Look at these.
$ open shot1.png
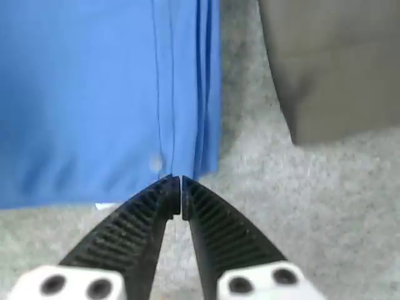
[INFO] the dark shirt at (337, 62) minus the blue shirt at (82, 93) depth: -2.2 cm
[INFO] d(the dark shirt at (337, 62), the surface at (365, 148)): 5.9 cm
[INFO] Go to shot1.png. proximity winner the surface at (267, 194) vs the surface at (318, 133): The surface at (318, 133)
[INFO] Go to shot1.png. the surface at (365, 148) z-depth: 16.0 cm
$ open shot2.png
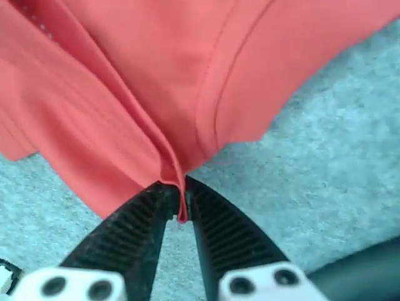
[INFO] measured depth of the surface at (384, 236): 14.3 cm
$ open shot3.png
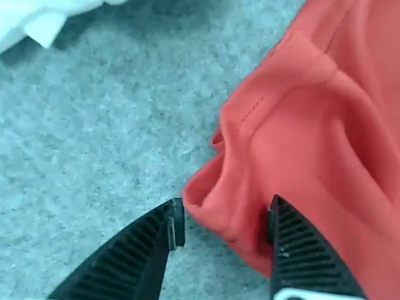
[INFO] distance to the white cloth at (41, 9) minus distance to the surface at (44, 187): -2.8 cm
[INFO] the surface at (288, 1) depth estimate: 13.2 cm
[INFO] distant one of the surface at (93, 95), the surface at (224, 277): The surface at (224, 277)
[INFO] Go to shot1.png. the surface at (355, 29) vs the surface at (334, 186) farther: The surface at (334, 186)
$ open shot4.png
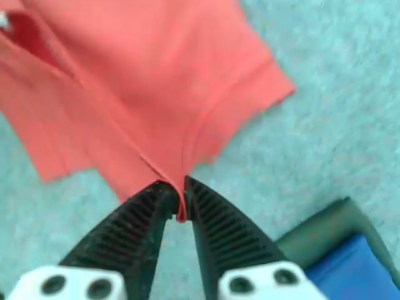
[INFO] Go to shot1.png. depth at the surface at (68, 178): 16.1 cm
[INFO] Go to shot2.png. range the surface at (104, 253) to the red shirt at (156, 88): 6.5 cm
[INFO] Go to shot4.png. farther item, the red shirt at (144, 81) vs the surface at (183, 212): The red shirt at (144, 81)
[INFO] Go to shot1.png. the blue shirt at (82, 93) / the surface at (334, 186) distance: 15.2 cm
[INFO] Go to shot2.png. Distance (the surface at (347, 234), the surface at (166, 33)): 13.0 cm
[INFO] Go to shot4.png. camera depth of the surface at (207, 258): 8.8 cm
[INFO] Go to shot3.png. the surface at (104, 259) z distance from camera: 9.2 cm
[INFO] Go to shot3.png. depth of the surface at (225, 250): 15.0 cm
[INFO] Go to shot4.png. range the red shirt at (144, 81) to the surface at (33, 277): 13.1 cm
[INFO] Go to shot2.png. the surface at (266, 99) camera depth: 11.0 cm
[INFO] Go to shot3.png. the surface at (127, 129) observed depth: 13.5 cm
